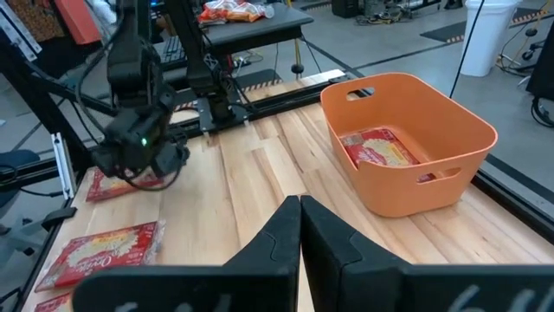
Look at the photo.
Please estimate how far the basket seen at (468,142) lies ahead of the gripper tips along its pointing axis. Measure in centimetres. roughly 29.9 centimetres
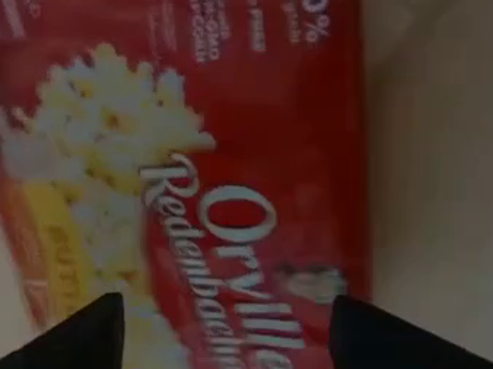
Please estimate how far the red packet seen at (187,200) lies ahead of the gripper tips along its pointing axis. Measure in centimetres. roughly 2.5 centimetres
